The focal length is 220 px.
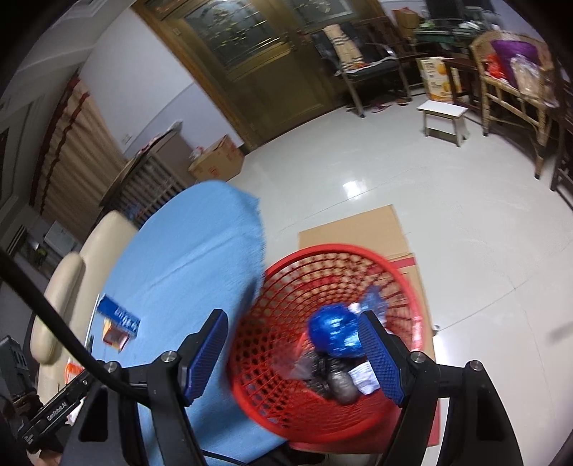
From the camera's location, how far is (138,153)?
67.48 inches

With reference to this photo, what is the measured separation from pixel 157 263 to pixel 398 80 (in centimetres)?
256.3

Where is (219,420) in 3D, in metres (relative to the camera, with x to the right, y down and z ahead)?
(-0.083, 0.199, 0.193)

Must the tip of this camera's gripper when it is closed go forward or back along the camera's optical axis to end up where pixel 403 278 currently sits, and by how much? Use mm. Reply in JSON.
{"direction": "forward", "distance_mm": 85}

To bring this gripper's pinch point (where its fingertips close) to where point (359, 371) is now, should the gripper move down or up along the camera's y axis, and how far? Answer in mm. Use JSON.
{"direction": "down", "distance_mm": 114}

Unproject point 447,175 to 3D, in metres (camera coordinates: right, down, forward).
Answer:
(0.839, -0.403, 0.897)

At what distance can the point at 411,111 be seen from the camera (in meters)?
1.401

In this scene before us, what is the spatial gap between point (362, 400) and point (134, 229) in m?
1.283

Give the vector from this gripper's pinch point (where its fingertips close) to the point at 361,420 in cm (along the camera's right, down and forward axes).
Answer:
(6.7, 12.5, 2.8)

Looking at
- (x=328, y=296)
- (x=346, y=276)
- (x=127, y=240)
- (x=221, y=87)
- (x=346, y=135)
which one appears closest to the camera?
(x=346, y=276)

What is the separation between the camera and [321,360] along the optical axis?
0.284m

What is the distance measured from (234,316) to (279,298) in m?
0.093

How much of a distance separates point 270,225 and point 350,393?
1223mm

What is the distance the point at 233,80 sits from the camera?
1793mm

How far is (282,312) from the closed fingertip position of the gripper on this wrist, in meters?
0.215

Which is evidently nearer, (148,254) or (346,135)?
(148,254)

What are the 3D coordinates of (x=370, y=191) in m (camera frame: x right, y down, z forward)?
(0.443, -0.330, 1.123)

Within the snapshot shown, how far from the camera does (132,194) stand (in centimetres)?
191.3

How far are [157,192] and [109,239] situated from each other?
137.6 cm

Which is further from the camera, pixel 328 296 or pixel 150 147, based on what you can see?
pixel 150 147

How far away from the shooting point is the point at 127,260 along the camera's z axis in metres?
0.631

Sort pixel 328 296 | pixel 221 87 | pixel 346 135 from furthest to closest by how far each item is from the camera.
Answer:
1. pixel 221 87
2. pixel 346 135
3. pixel 328 296

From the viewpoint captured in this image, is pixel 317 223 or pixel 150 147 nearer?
pixel 317 223

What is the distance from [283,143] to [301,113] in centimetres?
48.2

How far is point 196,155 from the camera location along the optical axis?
2.196 meters

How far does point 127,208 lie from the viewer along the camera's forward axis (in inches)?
79.94

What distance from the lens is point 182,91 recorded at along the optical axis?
68.94 inches
